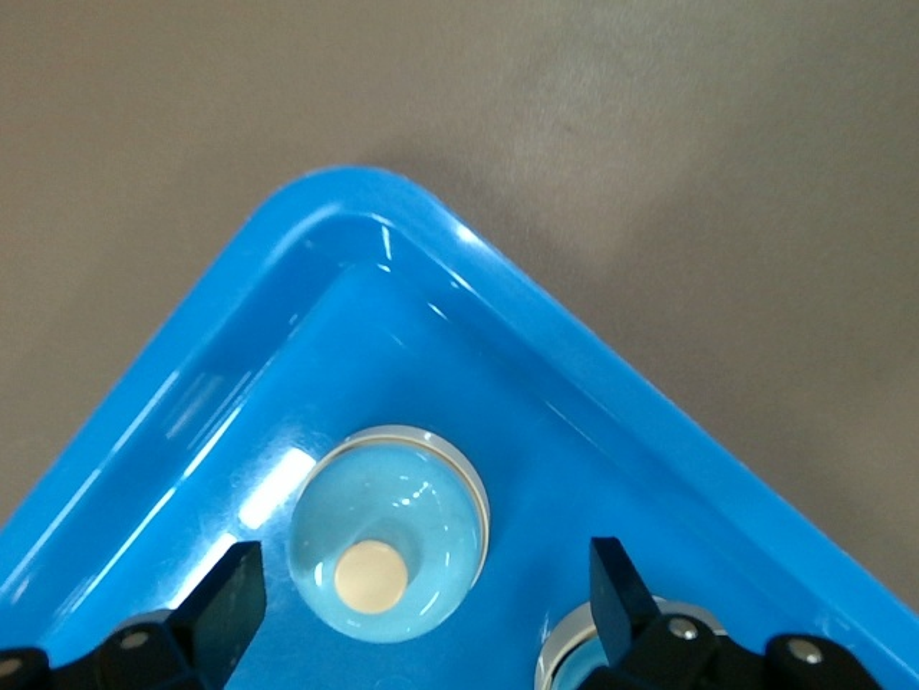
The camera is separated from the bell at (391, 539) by 6.1 in.
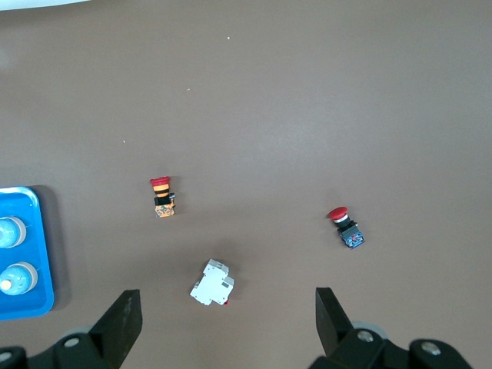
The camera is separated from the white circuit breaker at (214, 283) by 22.9 in.
